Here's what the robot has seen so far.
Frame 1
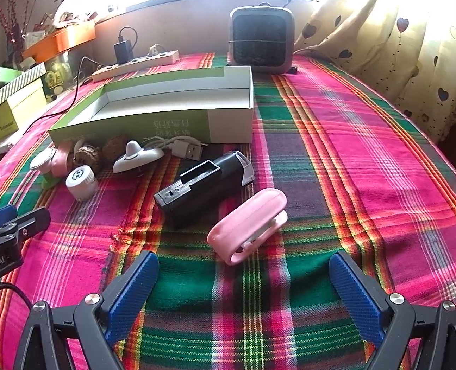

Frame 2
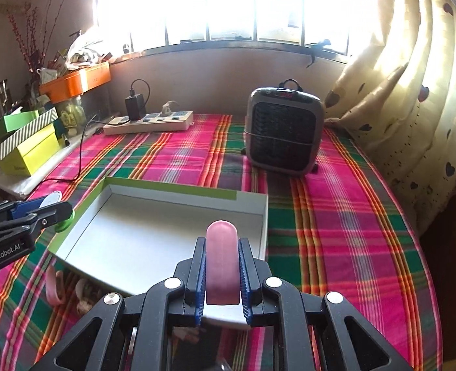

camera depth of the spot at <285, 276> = 18.9 cm.
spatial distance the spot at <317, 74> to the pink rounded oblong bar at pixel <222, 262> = 58.2 cm.
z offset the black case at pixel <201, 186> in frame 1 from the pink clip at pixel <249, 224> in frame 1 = 2.5 cm.
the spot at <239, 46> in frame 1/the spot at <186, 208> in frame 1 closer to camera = The spot at <186, 208> in frame 1.
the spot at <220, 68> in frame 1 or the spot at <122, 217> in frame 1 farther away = The spot at <220, 68> in frame 1.
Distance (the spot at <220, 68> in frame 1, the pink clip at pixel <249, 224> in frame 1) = 24.9 cm.
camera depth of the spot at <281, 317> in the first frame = 9.0 cm.
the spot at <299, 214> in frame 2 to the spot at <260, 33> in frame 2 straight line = 51.9 cm.
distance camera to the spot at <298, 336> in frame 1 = 8.1 cm.
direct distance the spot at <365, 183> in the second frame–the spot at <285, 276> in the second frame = 25.3 cm.
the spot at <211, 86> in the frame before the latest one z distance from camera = 29.3 cm.
